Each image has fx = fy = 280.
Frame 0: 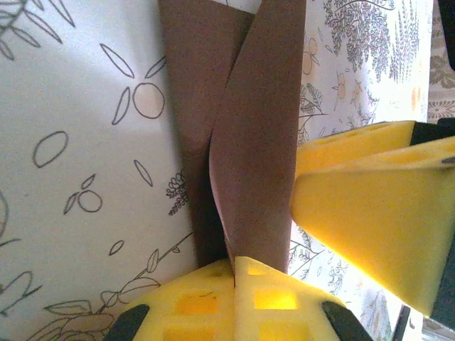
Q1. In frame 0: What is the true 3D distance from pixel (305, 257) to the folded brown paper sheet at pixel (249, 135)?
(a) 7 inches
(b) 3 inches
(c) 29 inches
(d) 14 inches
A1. b

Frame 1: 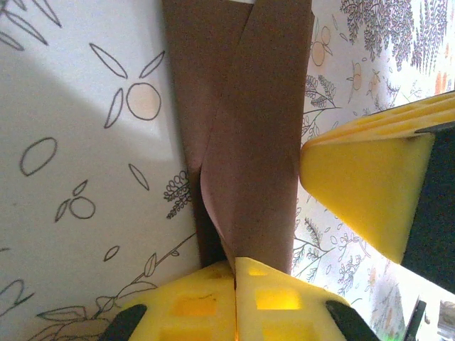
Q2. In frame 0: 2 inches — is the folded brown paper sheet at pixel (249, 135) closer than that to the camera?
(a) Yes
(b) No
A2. b

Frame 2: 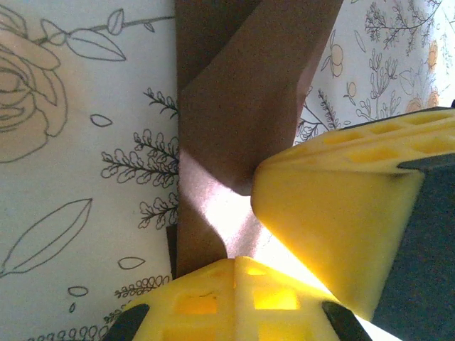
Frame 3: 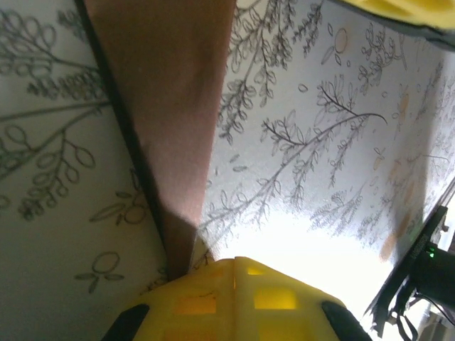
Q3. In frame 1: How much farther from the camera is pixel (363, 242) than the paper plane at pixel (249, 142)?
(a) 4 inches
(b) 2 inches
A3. a

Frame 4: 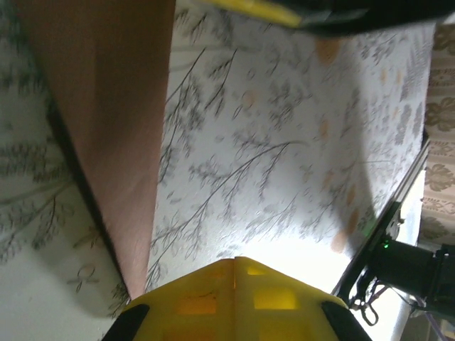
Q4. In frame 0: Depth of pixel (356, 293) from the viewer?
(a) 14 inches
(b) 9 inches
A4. b

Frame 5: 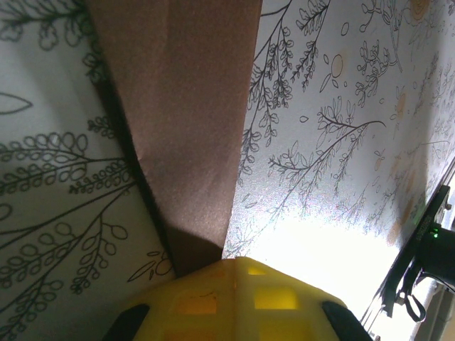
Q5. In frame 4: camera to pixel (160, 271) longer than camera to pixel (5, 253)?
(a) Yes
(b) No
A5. a

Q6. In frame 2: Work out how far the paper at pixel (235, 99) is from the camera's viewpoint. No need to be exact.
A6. 3 inches.

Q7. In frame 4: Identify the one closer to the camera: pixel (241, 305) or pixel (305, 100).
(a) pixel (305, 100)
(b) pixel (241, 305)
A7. b

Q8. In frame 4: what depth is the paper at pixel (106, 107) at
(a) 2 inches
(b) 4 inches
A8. b

